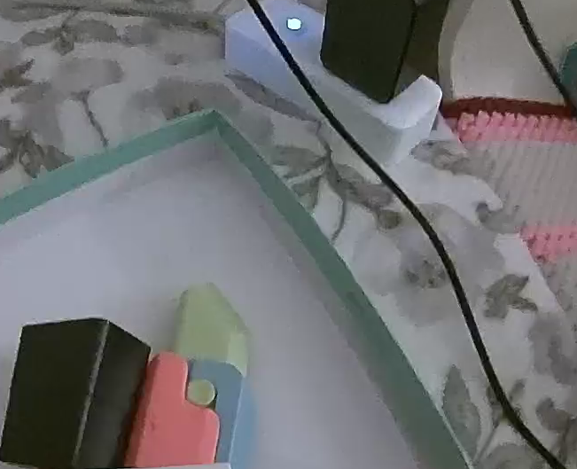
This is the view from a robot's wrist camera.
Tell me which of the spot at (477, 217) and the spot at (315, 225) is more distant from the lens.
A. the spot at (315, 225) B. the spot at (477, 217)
B. the spot at (477, 217)

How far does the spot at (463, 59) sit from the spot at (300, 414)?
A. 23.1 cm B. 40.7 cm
A. 23.1 cm

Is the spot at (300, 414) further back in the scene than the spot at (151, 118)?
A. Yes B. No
B. No

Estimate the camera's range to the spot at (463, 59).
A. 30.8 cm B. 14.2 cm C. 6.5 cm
A. 30.8 cm

